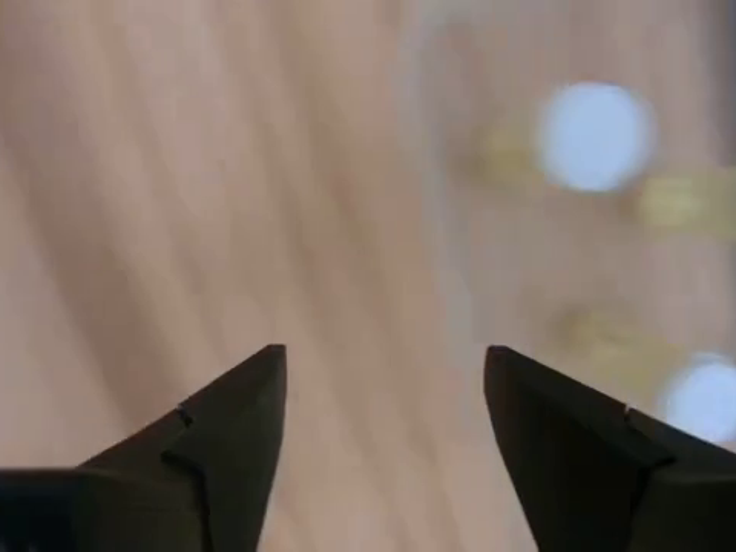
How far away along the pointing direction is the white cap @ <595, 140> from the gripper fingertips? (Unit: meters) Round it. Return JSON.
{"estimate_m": 0.03}
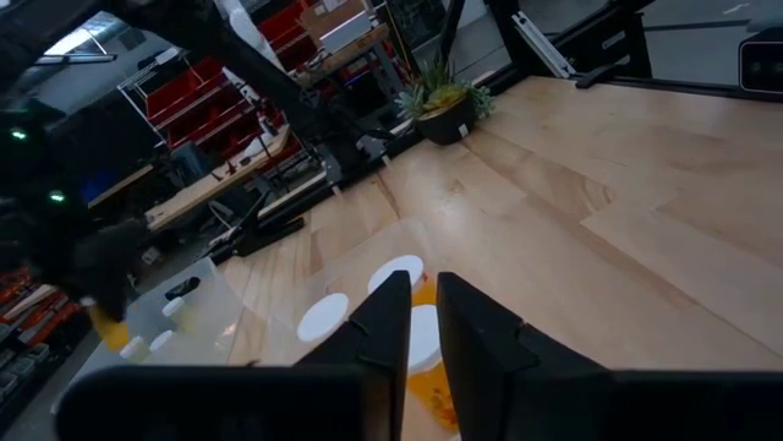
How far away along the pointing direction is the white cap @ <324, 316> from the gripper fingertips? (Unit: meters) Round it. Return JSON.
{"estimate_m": 0.15}
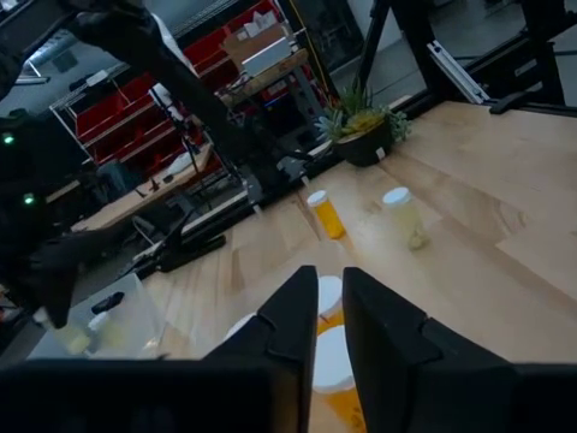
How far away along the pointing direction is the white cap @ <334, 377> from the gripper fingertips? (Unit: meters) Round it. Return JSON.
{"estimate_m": 0.08}
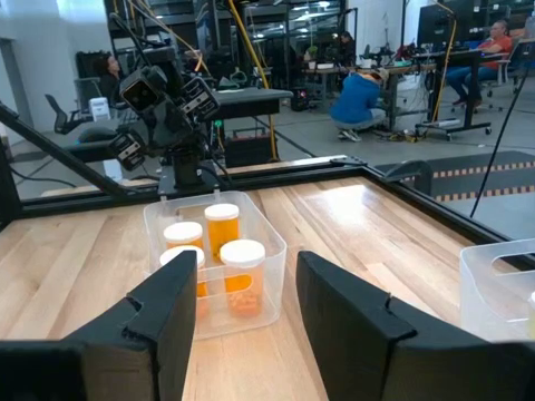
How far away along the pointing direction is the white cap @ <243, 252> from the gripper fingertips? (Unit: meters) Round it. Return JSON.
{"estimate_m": 0.22}
